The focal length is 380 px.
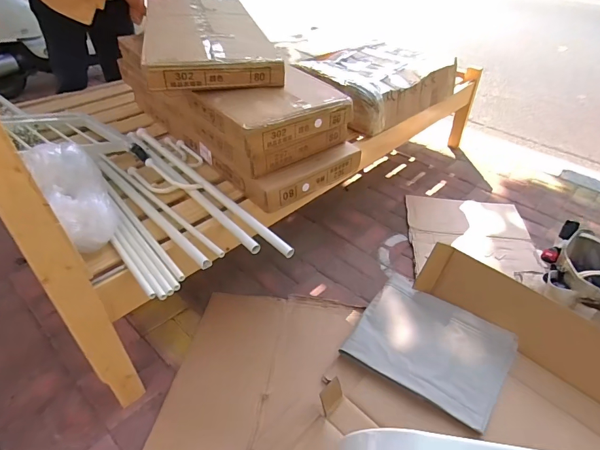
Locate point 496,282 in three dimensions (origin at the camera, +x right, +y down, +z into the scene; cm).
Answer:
(63.4, 18.6, 118.7)

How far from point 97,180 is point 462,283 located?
3.771ft

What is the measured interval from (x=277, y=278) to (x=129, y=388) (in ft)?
1.954

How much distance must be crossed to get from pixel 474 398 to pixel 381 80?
1161 mm

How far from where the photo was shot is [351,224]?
5.681ft

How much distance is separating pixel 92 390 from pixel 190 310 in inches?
14.59

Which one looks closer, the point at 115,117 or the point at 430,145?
the point at 115,117

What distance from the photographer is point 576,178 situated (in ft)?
6.718

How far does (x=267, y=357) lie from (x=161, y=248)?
47.2cm

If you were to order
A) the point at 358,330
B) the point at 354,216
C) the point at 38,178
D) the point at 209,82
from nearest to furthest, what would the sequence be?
the point at 38,178 → the point at 209,82 → the point at 358,330 → the point at 354,216

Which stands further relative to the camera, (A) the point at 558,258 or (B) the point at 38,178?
(A) the point at 558,258

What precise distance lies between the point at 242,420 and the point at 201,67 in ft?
3.103

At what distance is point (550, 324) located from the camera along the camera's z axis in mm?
1107

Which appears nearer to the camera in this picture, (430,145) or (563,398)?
(563,398)

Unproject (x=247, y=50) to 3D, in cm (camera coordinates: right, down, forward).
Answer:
(-14.6, -49.8, 109.3)

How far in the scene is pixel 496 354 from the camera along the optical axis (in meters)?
1.088

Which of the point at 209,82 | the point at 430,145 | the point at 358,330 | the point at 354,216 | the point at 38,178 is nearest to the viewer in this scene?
the point at 38,178

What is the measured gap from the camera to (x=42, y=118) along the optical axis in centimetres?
142.5

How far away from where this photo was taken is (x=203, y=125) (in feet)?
3.802

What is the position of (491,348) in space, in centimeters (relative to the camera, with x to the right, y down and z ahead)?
(57.3, 37.1, 110.4)

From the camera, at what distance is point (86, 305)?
855 mm

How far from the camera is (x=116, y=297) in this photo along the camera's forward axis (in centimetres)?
93.2

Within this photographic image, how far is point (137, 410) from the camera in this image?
107.1 cm
